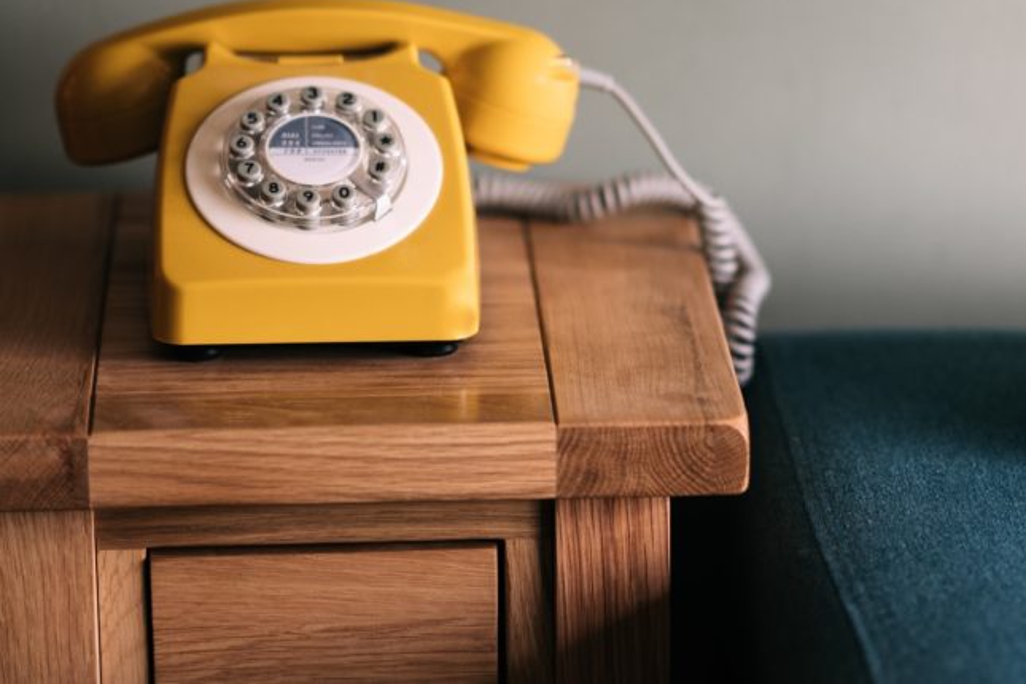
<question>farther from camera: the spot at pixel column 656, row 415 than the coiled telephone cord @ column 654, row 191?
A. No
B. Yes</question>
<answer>A</answer>
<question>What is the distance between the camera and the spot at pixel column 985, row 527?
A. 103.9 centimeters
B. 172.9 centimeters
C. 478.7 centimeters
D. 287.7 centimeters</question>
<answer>A</answer>
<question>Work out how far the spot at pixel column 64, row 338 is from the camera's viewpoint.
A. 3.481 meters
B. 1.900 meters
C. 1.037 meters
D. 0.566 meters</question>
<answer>C</answer>
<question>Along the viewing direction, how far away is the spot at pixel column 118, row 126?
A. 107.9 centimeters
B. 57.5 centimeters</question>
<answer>A</answer>
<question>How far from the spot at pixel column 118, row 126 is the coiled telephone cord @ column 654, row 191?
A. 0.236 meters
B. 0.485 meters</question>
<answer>A</answer>
